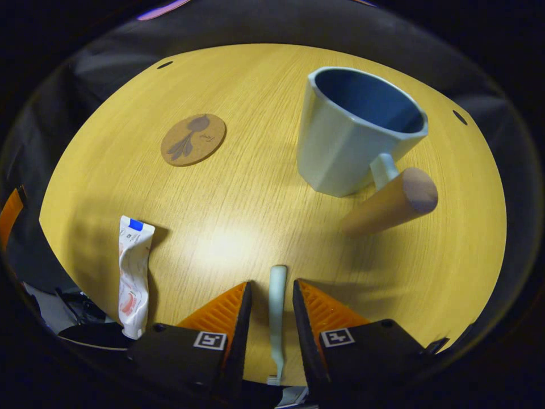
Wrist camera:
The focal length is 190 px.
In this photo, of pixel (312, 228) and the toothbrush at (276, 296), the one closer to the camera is the toothbrush at (276, 296).
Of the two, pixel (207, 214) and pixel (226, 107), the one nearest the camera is pixel (207, 214).
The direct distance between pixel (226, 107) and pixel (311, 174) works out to 15.6 centimeters.
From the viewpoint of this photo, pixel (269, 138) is 18.0 centimeters away.
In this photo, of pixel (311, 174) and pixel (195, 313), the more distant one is pixel (311, 174).
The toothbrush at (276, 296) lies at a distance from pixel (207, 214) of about 10.0 centimeters.
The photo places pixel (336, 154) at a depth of 10.0 centimeters.
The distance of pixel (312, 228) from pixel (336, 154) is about 7.7 centimeters.
